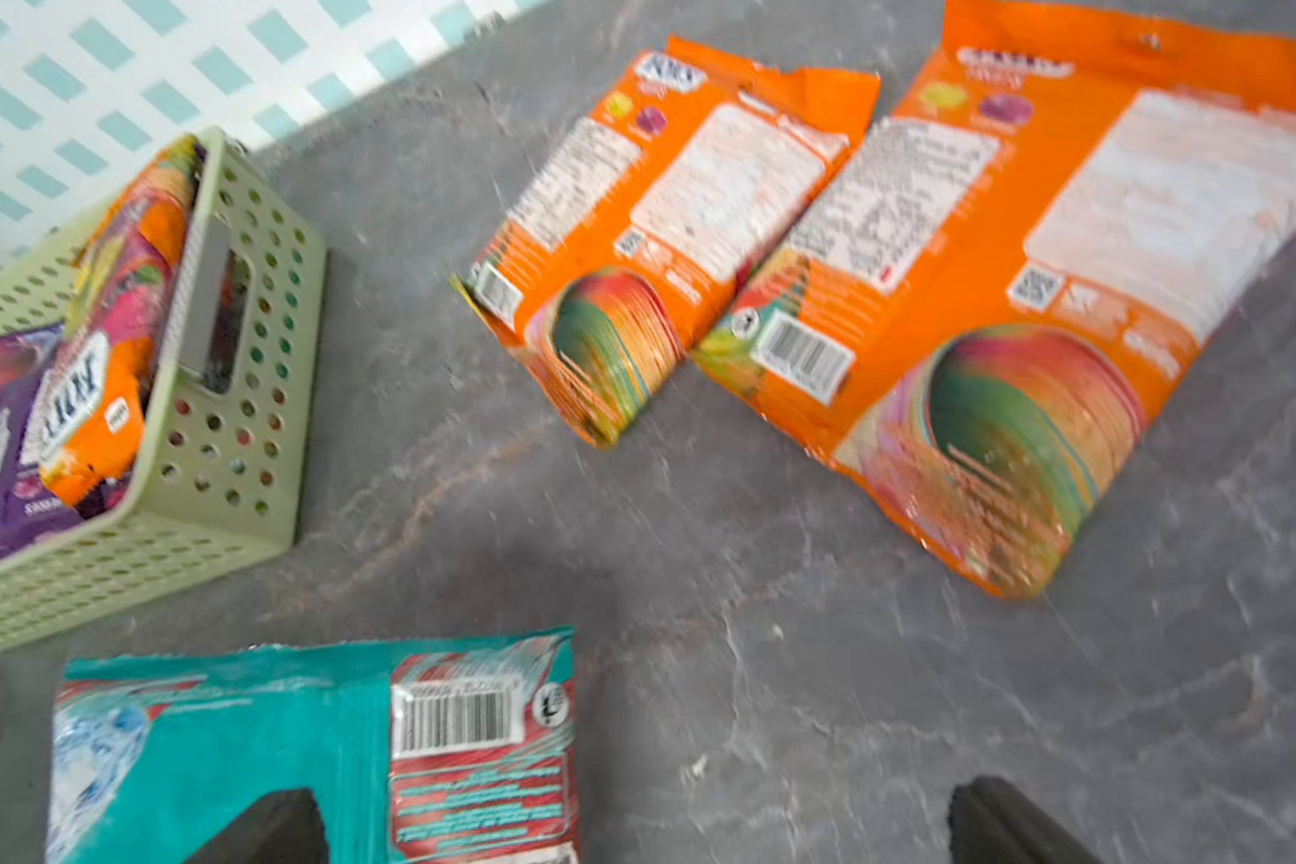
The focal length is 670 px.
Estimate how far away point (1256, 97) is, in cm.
19.7
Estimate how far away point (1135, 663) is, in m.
0.182
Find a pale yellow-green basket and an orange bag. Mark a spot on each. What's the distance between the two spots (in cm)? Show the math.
Pale yellow-green basket: pixel (208, 511), depth ~ 30.2 cm
Orange bag: pixel (970, 328), depth ~ 21.2 cm
Offset in the image plane ~ 30.2 cm
Depth offset = 30.2 - 21.2 = 9.0 cm
Straight-line distance = sqrt(offset in the image plane**2 + depth offset**2) = sqrt(30.2**2 + 9.0**2) = 31.5 cm
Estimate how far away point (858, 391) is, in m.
0.221
